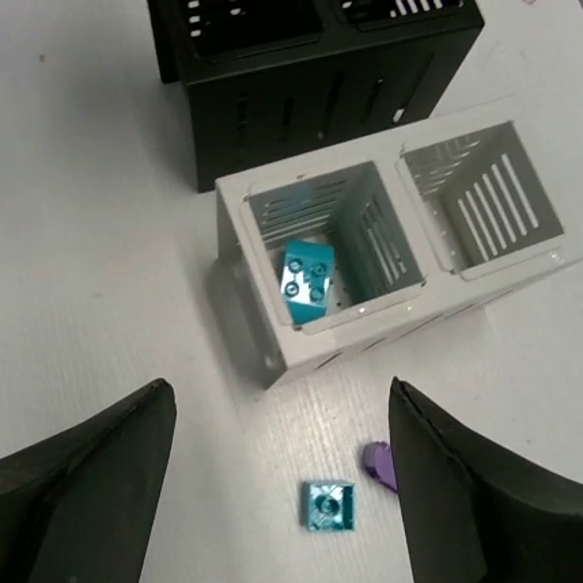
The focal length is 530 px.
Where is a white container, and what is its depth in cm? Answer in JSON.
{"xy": [398, 218], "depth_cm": 28.7}
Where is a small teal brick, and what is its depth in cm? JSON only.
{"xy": [328, 502], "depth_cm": 36.9}
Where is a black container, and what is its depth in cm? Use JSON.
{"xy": [286, 78], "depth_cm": 31.0}
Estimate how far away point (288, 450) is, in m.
0.384
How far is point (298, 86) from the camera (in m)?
0.321
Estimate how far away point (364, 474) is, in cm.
38.8
